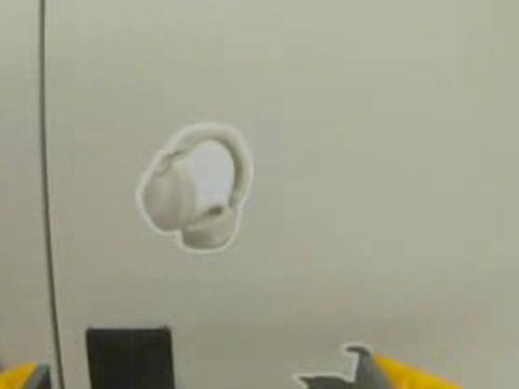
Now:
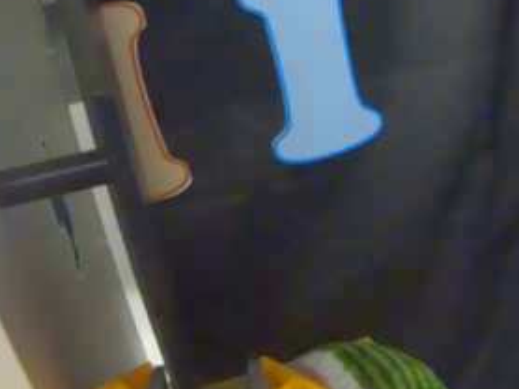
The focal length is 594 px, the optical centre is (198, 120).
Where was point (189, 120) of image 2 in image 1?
hidden
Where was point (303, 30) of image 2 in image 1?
out of view
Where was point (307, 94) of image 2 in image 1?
out of view
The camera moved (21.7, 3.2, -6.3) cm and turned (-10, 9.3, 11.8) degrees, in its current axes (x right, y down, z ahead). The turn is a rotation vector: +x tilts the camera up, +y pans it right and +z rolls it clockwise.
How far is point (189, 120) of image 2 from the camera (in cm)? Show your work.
Match in image 1: hidden, so can't triangulate
Depth by eye: about 70.7 cm
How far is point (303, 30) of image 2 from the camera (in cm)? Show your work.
Match in image 1: out of view, so can't triangulate
Depth by eye: about 69.6 cm
